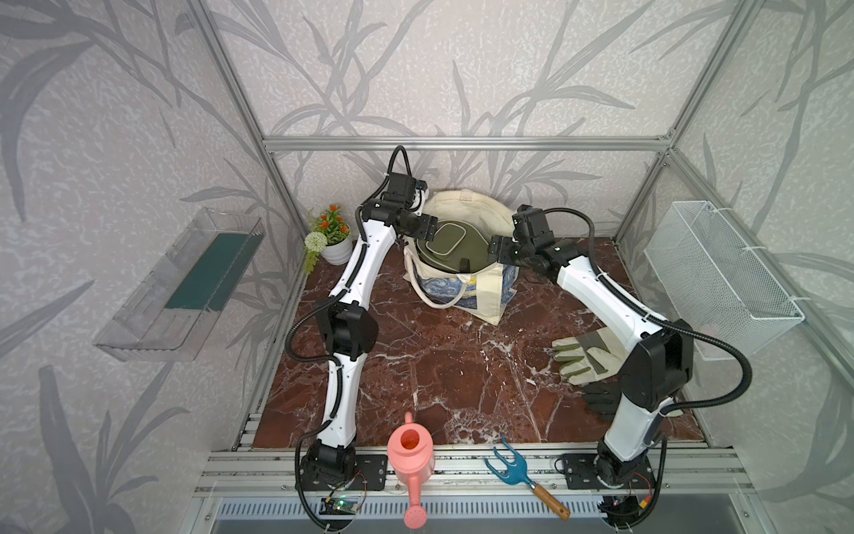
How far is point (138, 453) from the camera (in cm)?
60.4
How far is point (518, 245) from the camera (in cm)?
74.6
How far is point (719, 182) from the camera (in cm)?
82.5
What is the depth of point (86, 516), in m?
0.518
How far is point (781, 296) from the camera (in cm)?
63.3
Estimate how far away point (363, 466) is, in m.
0.752
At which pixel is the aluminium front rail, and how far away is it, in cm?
(712, 467), 76.9 cm
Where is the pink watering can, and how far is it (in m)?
(411, 458), 0.669 m
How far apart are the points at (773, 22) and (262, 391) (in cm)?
148.0
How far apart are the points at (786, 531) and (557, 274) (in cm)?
74.5
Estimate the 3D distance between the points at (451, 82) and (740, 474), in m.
1.179
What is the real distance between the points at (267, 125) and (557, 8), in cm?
80.8
